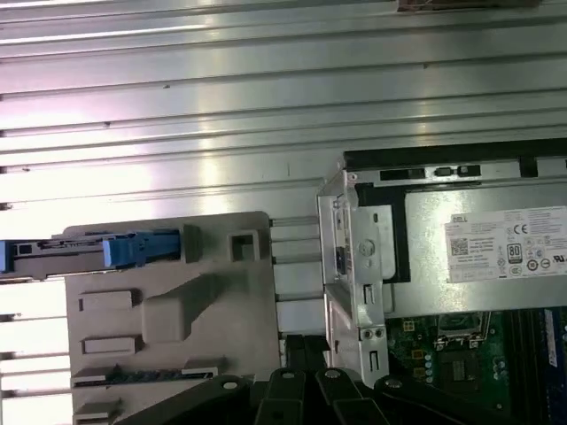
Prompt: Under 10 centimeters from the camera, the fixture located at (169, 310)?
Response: No

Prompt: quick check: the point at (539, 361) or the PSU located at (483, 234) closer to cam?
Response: The PSU located at (483, 234)

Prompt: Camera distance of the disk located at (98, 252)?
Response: ~22.0 centimeters

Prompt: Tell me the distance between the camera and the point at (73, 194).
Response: ~37.9 centimeters

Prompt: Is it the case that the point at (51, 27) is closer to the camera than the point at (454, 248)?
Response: No

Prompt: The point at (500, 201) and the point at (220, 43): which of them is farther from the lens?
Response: The point at (220, 43)

